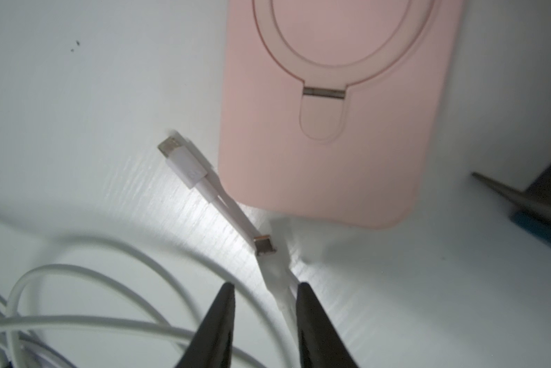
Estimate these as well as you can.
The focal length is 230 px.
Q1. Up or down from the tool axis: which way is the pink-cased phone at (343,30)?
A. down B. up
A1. B.

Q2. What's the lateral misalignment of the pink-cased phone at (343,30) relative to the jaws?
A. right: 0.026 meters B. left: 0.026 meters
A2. A.

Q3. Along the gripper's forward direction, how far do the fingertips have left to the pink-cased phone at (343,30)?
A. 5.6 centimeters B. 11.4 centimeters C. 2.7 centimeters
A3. C.

